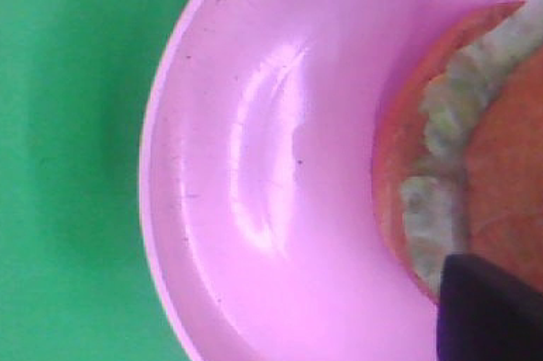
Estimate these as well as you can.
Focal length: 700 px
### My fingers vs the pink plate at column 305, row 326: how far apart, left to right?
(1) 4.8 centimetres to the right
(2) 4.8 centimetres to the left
(1)

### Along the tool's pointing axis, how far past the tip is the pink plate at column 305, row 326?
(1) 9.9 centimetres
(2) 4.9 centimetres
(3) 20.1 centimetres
(1)

